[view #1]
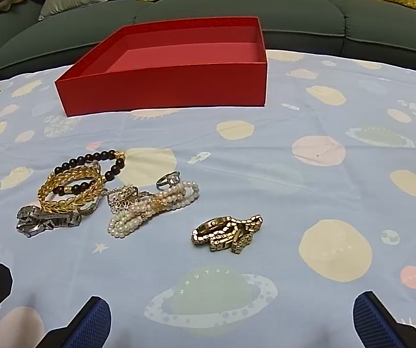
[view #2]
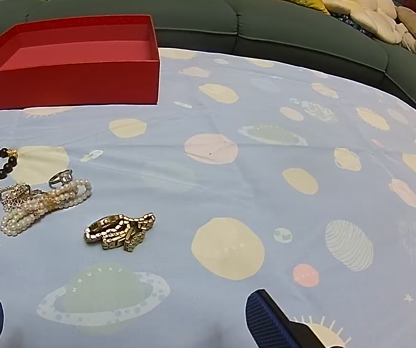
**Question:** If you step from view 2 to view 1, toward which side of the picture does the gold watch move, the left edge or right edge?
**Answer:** right edge

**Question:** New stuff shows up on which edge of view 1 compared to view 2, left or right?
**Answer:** left

